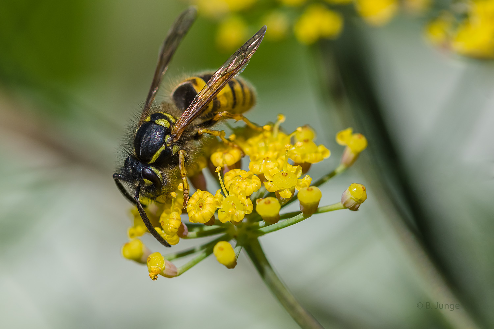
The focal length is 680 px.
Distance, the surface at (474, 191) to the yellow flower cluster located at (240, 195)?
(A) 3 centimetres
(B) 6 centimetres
(A)
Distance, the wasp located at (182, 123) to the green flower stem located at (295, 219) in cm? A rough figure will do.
1 centimetre
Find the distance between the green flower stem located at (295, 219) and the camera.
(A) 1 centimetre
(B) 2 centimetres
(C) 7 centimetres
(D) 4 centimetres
(D)
